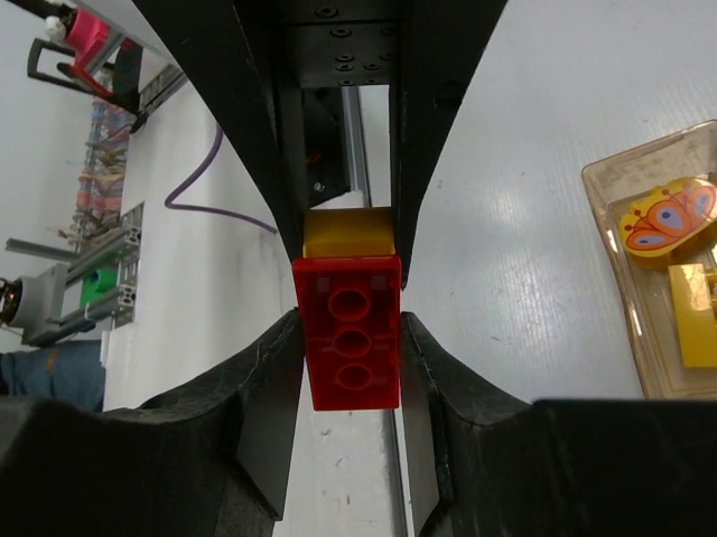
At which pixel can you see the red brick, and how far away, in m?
[346,341], 0.144 m

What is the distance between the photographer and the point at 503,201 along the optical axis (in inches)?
15.72

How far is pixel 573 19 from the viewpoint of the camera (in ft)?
1.314

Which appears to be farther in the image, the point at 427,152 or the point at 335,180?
the point at 335,180

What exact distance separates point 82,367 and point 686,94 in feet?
3.556

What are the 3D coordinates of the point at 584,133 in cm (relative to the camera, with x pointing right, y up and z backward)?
(18.3, 11.2, -36.9)

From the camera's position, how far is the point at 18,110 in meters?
2.038

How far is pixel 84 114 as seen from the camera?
2282mm

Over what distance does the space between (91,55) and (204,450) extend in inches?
60.99

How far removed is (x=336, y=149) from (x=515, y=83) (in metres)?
0.215

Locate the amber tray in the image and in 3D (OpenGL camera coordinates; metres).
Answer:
[614,255], at (0.165, 0.007, -0.292)

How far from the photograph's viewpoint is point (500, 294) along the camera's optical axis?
38.0 cm

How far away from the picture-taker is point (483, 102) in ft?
1.438

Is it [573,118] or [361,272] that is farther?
[573,118]

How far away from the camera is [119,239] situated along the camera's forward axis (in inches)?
32.23

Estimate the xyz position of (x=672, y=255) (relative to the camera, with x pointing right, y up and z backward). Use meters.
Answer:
(0.201, 0.007, -0.287)

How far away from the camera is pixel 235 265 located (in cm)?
63.3

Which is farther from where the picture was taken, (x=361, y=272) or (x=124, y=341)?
(x=124, y=341)

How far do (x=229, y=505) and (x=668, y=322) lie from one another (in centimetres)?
32.5
